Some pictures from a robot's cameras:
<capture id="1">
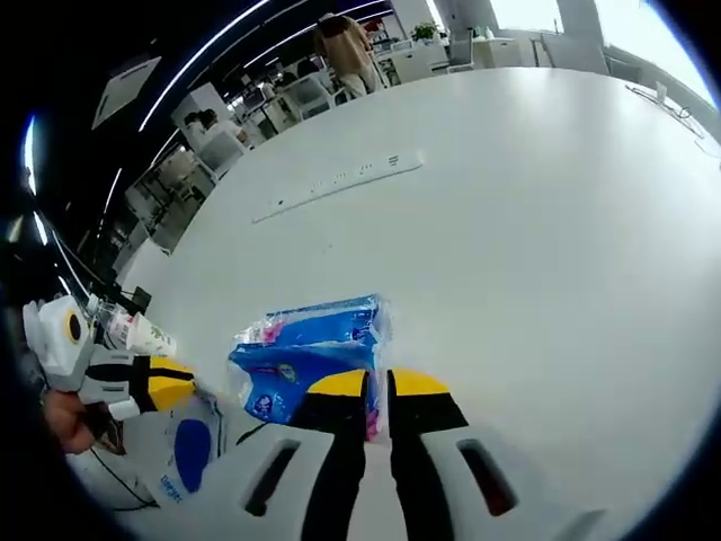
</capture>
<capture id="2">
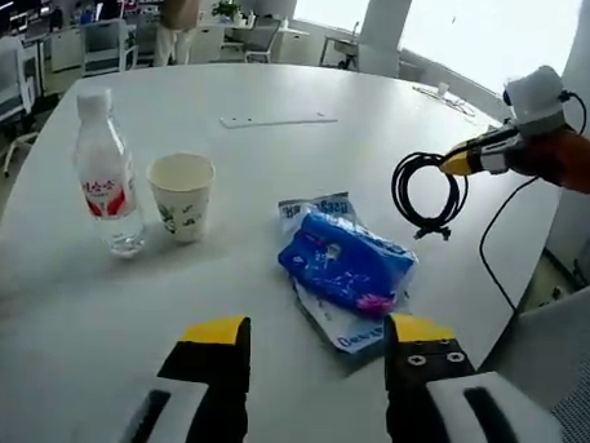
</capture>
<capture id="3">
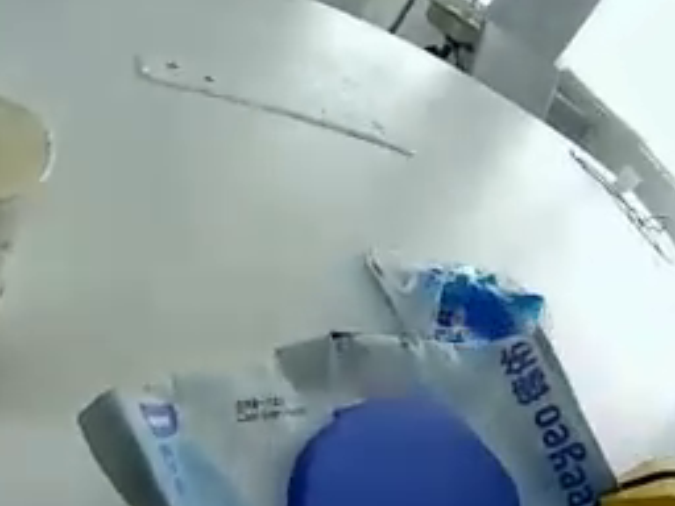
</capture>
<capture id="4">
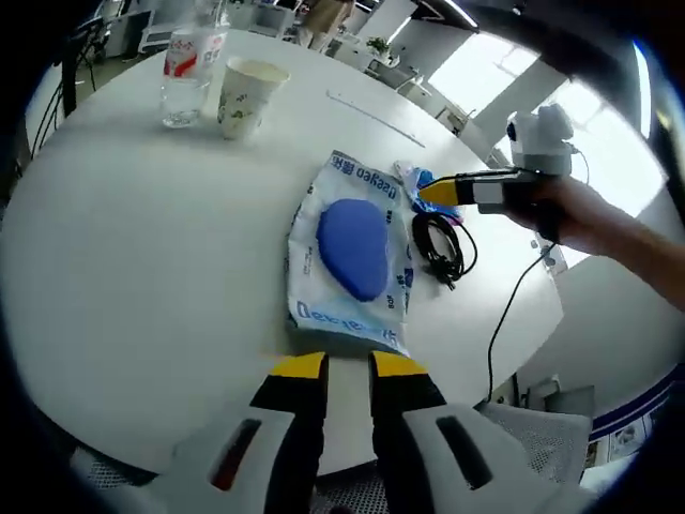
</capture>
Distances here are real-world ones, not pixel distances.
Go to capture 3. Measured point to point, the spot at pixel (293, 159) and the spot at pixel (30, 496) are 0.326m apart.
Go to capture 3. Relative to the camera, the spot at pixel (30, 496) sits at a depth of 0.149m.
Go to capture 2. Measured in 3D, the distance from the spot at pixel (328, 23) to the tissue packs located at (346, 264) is 4.269m.
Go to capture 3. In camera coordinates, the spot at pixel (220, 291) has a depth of 0.273m.
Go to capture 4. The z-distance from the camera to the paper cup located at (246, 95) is 0.153m.
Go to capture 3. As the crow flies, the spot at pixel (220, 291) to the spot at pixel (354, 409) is 0.125m.
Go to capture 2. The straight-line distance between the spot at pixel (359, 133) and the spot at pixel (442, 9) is 2.727m.
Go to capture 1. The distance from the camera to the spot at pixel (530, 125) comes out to 0.269m.
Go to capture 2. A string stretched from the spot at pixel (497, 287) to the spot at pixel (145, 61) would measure 3.151m.
